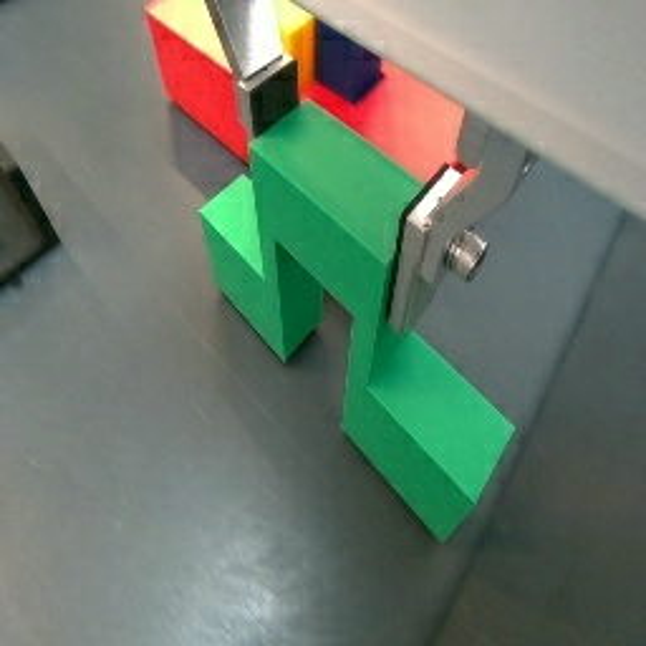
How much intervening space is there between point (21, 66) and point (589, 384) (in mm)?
457

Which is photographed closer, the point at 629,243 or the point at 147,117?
the point at 629,243

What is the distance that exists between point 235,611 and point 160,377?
0.099 m

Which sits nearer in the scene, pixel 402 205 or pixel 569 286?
pixel 402 205

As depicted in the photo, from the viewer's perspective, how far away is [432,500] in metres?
0.167

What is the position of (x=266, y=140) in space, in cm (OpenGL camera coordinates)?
(-1.8, 5.1, -14.5)

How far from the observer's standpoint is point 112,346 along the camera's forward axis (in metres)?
0.222

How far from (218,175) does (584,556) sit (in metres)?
0.263

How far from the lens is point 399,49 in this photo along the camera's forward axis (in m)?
0.075

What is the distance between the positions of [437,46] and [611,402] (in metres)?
0.170

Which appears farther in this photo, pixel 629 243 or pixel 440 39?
pixel 629 243

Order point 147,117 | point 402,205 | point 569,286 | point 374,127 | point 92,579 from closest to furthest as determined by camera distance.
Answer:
1. point 402,205
2. point 92,579
3. point 374,127
4. point 569,286
5. point 147,117

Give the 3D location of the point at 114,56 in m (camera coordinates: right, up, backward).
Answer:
(-0.179, 0.177, -0.346)

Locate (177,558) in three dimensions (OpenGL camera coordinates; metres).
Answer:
(-0.062, -0.080, -0.176)

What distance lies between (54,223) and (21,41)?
0.193 meters

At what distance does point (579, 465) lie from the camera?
168mm

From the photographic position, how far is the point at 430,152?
21.3 cm

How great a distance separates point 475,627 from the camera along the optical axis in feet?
0.493

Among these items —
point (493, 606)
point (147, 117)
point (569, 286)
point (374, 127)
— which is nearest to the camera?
point (493, 606)

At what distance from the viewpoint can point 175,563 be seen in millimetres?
176

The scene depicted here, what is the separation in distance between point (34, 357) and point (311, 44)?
0.680 ft

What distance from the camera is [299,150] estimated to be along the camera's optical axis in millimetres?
142

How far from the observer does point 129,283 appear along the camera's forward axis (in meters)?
0.241
